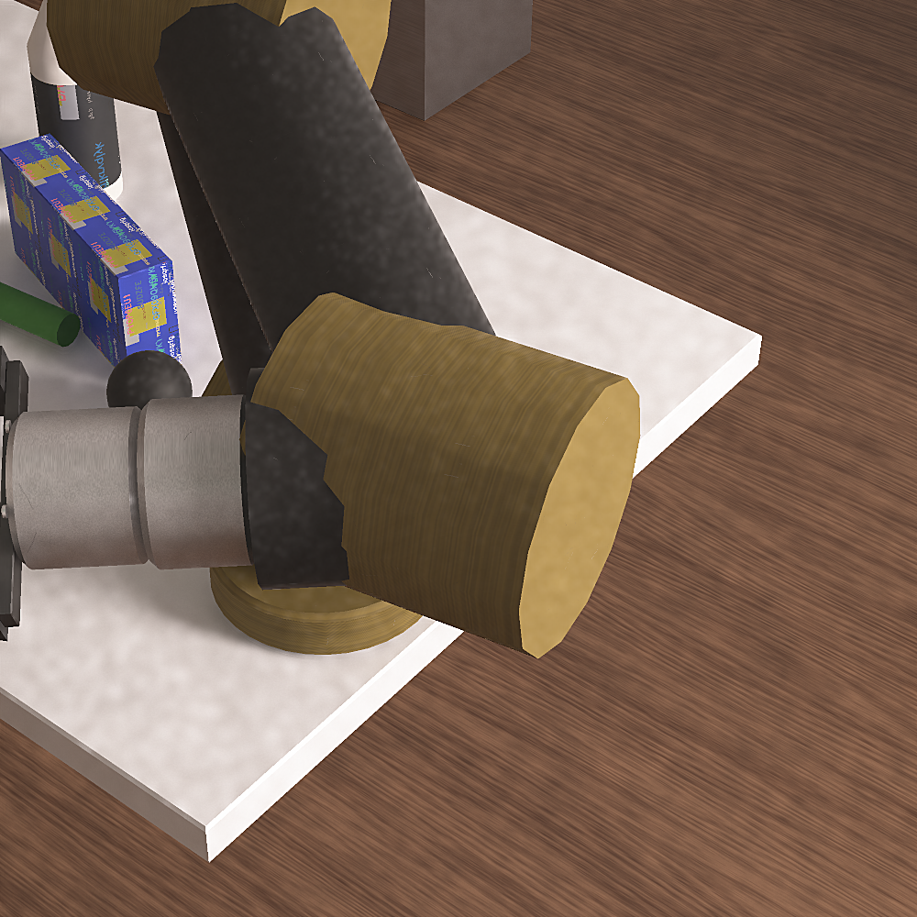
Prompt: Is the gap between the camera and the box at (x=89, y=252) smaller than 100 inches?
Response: yes

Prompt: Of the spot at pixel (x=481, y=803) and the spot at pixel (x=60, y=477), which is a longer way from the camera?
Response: the spot at pixel (x=481, y=803)

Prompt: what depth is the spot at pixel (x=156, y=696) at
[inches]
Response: 46.2 inches

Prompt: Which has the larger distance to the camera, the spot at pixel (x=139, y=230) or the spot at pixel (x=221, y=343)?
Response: the spot at pixel (x=139, y=230)

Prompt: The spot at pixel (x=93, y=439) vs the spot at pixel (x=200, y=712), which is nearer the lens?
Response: the spot at pixel (x=93, y=439)

